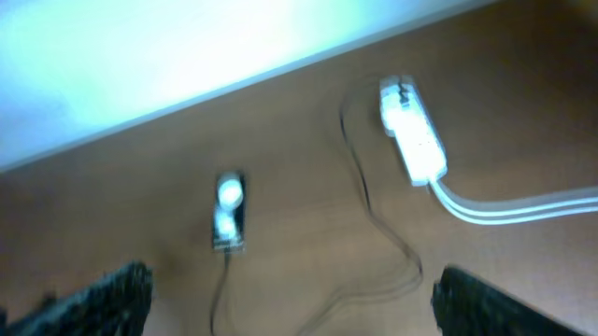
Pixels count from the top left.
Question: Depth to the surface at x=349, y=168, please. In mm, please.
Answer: 608

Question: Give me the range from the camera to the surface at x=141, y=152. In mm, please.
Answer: 812

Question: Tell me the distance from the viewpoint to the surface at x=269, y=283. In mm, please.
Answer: 540

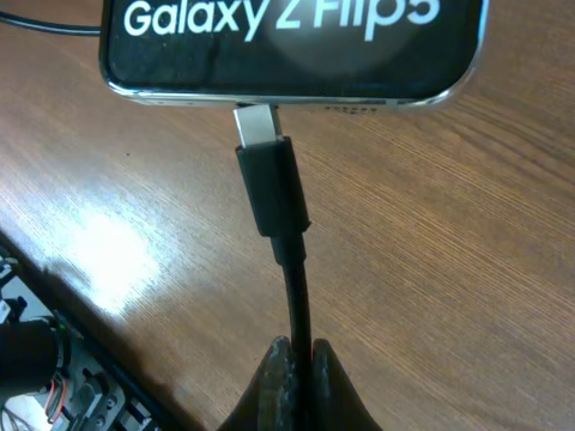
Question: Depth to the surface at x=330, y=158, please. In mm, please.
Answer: 336

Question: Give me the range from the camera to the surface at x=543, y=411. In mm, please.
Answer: 250

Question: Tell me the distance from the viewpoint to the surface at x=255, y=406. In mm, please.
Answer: 62

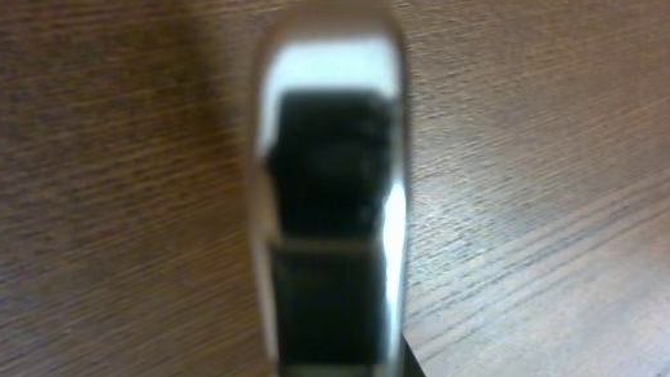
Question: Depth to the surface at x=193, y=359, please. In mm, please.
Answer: 128

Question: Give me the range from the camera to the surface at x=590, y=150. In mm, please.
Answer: 187

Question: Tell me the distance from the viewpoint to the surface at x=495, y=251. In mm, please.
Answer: 174

